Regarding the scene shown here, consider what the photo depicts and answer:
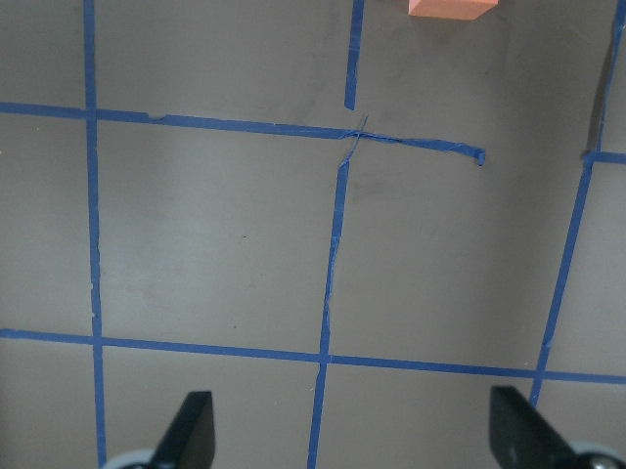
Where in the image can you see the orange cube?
(449, 9)

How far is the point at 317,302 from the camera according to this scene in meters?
0.477

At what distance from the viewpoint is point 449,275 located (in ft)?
1.538

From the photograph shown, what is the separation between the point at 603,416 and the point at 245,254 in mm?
442

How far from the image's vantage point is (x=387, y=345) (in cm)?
48.9

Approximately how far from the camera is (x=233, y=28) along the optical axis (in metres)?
0.410

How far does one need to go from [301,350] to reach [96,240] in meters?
0.242

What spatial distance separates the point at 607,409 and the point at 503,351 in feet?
0.481

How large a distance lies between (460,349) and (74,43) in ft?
1.601

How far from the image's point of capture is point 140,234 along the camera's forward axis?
45.9 cm

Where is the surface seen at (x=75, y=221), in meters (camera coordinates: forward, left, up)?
(0.456, 0.245, 0.010)

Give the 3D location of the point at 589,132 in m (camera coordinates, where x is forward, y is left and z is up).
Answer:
(0.432, -0.259, 0.095)

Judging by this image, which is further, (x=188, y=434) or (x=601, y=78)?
(x=601, y=78)

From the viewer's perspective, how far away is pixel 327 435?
51.7cm

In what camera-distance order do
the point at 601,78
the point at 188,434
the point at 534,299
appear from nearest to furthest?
the point at 188,434 → the point at 601,78 → the point at 534,299

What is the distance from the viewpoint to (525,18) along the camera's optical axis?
0.407 m

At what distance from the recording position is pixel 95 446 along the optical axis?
0.523m

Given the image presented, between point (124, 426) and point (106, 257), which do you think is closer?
point (106, 257)
